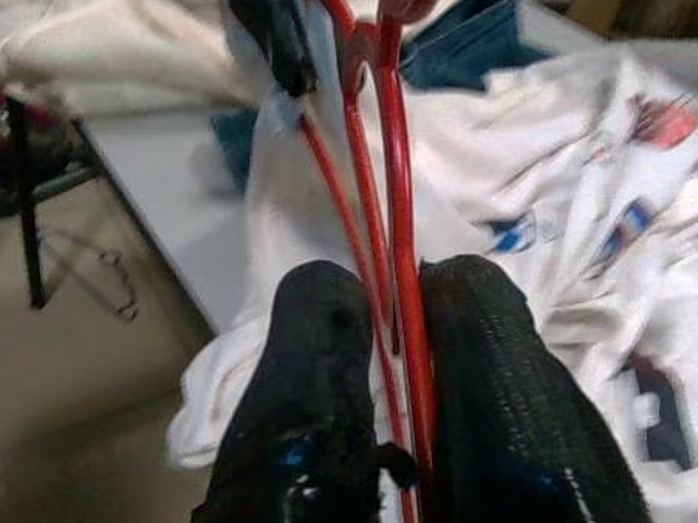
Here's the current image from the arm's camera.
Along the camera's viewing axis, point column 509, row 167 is 0.339 m out.
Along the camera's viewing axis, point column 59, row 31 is 0.464 m out.
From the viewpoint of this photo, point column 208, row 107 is 0.483 m away.
